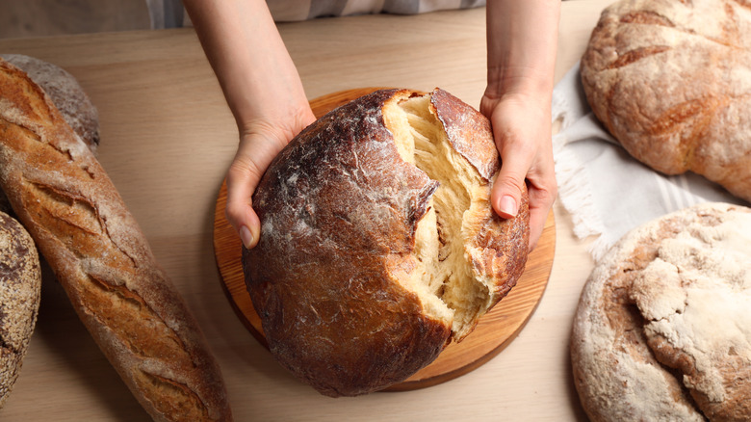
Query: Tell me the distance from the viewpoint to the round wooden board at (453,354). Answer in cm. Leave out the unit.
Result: 74.3
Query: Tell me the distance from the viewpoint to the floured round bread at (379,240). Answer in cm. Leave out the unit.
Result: 60.0
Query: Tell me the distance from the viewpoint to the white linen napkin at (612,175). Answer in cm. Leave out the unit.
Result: 85.0
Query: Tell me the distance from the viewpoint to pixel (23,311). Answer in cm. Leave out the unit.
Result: 66.1
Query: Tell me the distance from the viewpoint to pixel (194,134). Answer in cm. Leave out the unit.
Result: 85.9
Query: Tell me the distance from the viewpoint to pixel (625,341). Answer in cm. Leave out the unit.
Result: 71.9
